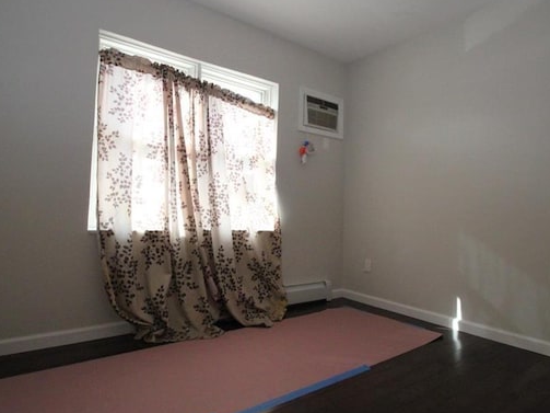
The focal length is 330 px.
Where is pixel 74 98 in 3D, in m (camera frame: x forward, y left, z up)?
(2.10, 1.27, 0.69)

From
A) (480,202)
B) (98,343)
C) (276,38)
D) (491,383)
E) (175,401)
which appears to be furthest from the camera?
(276,38)

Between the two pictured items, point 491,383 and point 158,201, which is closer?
point 491,383

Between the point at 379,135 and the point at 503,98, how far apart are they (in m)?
1.07

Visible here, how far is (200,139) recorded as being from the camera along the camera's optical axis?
2.57 metres

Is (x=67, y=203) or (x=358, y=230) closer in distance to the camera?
(x=67, y=203)

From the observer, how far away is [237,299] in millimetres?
2629

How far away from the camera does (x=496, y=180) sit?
2488mm

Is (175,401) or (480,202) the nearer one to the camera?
(175,401)

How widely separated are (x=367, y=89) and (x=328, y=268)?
6.26 ft

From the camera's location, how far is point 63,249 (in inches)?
81.5

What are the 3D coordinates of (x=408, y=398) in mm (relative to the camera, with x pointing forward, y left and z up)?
(1607, -635, -911)

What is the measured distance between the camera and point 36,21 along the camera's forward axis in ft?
6.54

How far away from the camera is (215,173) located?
2623mm

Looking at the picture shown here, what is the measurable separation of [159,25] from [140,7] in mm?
162

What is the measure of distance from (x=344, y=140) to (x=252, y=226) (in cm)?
152

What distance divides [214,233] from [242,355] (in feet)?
3.01

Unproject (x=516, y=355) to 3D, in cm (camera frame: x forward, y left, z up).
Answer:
(218, -156, -96)

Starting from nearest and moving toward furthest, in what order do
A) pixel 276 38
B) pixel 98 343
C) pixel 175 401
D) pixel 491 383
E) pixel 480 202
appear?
1. pixel 175 401
2. pixel 491 383
3. pixel 98 343
4. pixel 480 202
5. pixel 276 38

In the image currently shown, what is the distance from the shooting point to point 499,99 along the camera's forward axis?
2501mm

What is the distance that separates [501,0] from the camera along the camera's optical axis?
8.22 feet

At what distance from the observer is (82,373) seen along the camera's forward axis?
5.67 feet

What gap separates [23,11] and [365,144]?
290 centimetres
